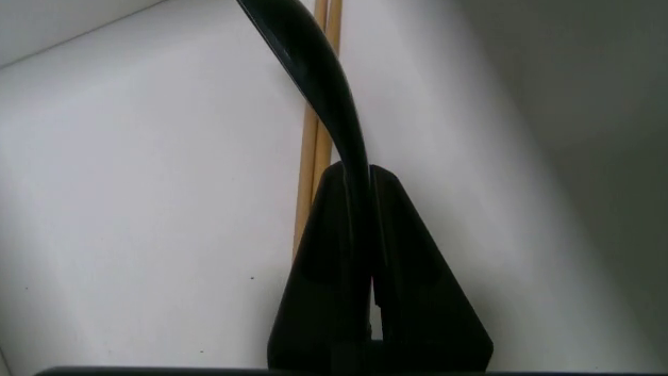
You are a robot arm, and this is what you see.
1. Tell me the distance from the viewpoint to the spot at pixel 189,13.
Depth: 16.8 cm.
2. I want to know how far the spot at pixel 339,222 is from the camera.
I'd say 9.4 cm.
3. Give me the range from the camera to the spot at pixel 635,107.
17.0 cm.
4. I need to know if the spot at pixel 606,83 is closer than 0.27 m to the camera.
Yes.
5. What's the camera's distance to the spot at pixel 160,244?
15.7 cm from the camera.
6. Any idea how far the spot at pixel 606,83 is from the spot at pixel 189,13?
About 20.9 cm apart.
